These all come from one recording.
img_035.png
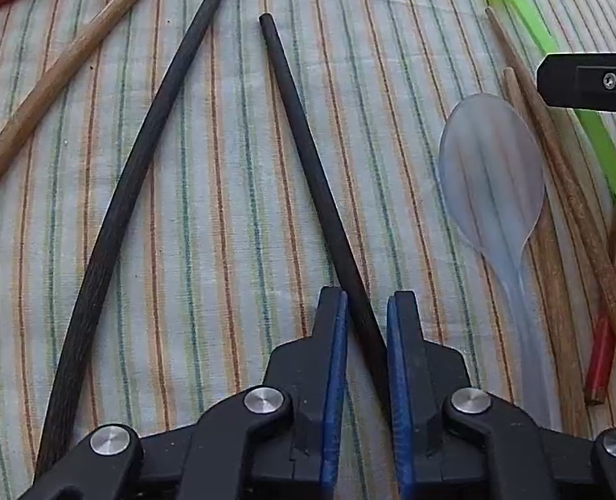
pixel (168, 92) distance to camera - 13 centimeters
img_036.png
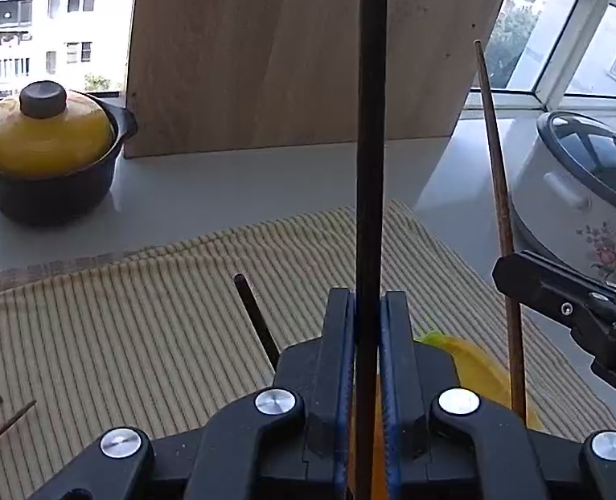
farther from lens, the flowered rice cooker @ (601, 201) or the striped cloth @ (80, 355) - the flowered rice cooker
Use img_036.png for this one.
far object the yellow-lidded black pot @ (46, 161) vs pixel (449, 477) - the yellow-lidded black pot @ (46, 161)
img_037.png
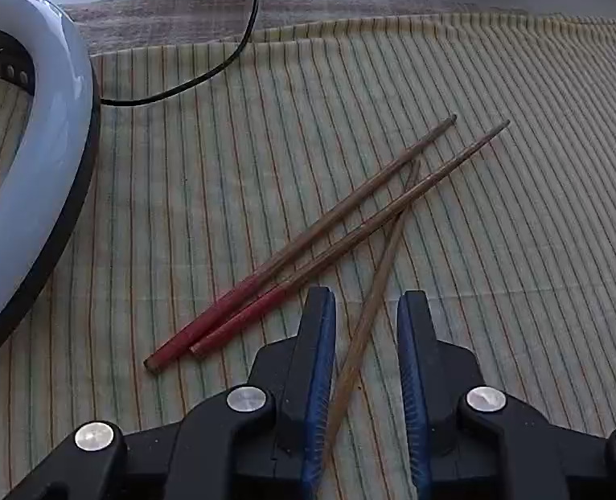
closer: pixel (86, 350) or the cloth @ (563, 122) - pixel (86, 350)
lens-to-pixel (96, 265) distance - 21 centimeters
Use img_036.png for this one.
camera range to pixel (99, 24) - 54 centimeters
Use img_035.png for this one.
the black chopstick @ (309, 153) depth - 14 centimeters
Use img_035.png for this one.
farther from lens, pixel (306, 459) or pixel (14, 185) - pixel (14, 185)
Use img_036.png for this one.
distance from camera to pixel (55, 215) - 45 centimeters
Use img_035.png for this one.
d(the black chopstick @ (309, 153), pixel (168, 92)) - 4 centimeters
